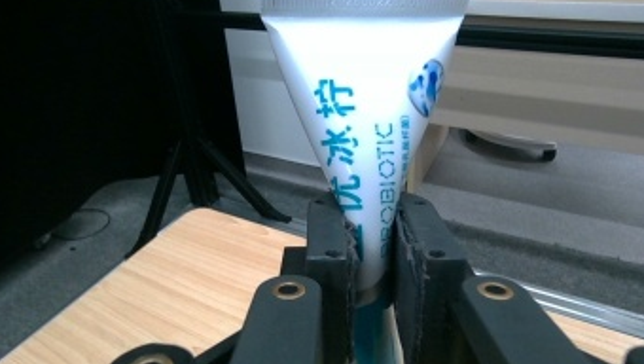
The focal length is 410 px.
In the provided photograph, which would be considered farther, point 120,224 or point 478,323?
point 120,224

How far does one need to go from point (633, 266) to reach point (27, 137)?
6.118ft

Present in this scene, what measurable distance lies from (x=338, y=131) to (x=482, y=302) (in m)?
0.043

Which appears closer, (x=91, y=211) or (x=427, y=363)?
(x=427, y=363)

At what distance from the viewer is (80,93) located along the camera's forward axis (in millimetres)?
1328

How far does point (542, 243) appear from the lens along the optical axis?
1320 mm

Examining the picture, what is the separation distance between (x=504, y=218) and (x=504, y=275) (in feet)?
0.911

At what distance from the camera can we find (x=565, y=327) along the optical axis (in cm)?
37.9

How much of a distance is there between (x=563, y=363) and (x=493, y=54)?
1291mm

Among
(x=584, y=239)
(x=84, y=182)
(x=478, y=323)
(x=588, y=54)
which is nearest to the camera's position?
(x=478, y=323)

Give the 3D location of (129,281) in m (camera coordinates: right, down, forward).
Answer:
(-0.219, 0.114, 0.468)

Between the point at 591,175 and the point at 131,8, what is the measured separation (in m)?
1.802

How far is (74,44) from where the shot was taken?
1262mm

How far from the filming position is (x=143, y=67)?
1475 millimetres

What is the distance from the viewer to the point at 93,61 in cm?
132.6

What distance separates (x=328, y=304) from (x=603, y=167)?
6.454 feet

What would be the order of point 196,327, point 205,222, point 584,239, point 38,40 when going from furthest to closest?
point 584,239 → point 38,40 → point 205,222 → point 196,327

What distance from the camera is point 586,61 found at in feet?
3.591

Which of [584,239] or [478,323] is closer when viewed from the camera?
[478,323]

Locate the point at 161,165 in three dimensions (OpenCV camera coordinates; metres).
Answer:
(-0.651, -0.064, 1.692)

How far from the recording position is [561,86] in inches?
45.21

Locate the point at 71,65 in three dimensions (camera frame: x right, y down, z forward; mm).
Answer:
(-760, -352, 1272)

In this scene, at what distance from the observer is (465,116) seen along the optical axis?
1.326m
